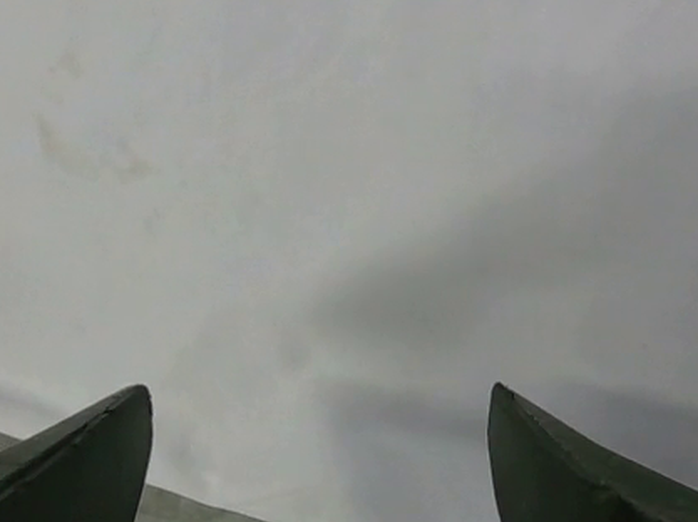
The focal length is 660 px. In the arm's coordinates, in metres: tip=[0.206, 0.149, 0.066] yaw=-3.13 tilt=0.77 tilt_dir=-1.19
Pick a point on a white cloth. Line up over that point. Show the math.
White cloth: at (328, 179)
Going straight down, the gripper lands at: (387, 354)
Error right in the image ≈ -0.018 m
Error up in the image ≈ 0.053 m
Image right, in the arm's axes = (cos(yaw), sin(yaw)) = (cos(-3.13), sin(-3.13)) = (-1.000, -0.012)
Image up, in the arm's axes = (-sin(yaw), cos(yaw)) = (0.012, -1.000)
Move = error right × image right + error up × image up = -0.018 × (-1.000, -0.012) + 0.053 × (0.012, -1.000) = (0.019, -0.053) m
Target = tip + move = (0.206, 0.149) + (0.019, -0.053) = (0.225, 0.096) m
Length of the move = √(0.019² + (-0.053)²) = 0.056 m
Lined up already (within 0.02 m)? 0.056 ≥ 0.02, so no
